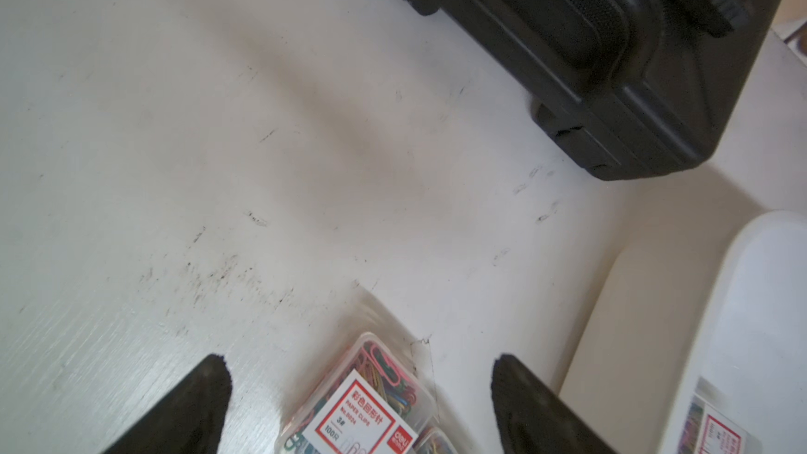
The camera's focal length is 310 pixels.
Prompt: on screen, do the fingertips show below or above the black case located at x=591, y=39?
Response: The fingertips appear below the black case located at x=591, y=39 in the camera image.

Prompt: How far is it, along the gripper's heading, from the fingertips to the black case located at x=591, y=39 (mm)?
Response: 134 mm.

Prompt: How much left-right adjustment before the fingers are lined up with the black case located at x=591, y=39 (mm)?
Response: It comes to 132 mm to the right.

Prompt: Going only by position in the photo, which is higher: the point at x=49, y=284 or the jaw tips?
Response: In the photo, the point at x=49, y=284 appears higher than the jaw tips.

